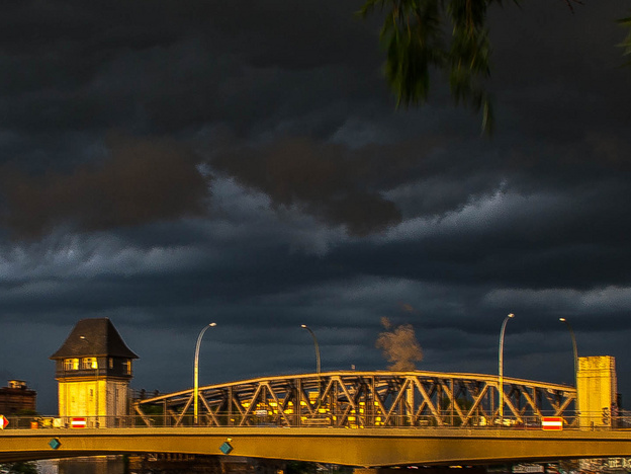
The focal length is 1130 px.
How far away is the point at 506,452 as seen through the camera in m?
72.2

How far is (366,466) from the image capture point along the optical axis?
78.7 metres

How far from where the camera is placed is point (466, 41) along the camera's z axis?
8.18 meters

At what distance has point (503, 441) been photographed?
7222 centimetres
